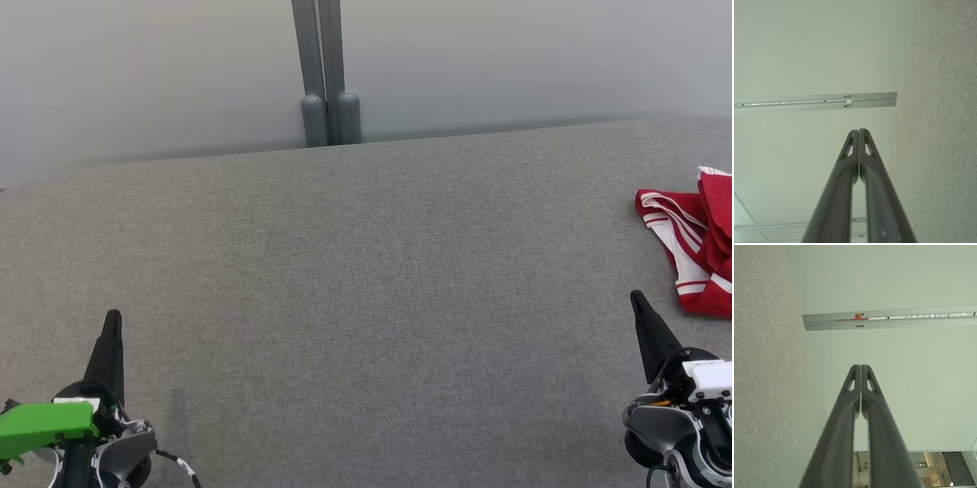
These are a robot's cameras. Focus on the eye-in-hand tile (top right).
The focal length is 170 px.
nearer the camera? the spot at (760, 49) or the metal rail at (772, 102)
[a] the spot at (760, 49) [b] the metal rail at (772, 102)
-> [a]
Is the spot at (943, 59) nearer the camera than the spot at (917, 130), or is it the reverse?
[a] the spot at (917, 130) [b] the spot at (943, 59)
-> [b]
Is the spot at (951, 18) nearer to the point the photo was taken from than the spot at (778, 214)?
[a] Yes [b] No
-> [a]
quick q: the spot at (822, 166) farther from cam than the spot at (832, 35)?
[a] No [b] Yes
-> [b]
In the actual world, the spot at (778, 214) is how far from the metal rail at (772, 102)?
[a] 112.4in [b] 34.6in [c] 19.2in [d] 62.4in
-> [b]
